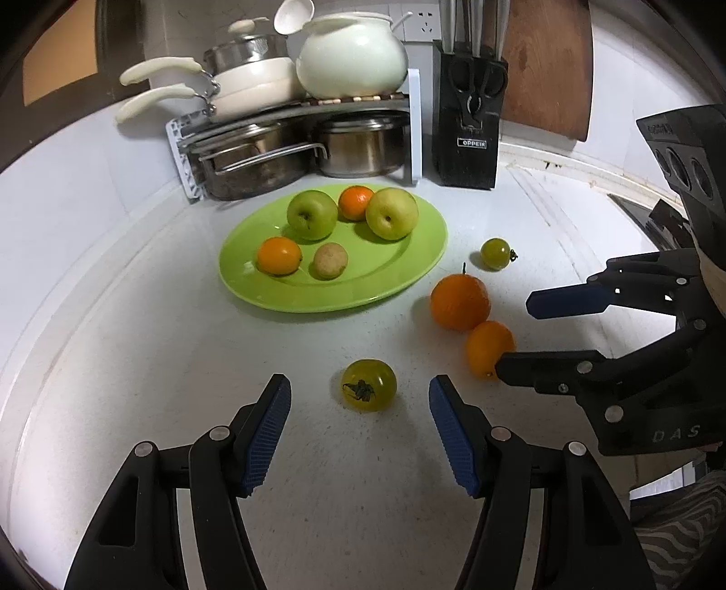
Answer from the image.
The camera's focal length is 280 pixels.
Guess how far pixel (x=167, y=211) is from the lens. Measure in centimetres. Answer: approx. 37.8 cm
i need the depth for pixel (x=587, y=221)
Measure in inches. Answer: approx. 11.6 in
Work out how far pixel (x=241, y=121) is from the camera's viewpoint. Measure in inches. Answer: approx. 12.1 in
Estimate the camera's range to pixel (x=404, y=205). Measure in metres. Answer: approx. 0.232 m
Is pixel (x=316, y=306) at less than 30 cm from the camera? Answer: yes
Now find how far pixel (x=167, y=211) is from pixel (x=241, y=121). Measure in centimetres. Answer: approx. 20.4 cm
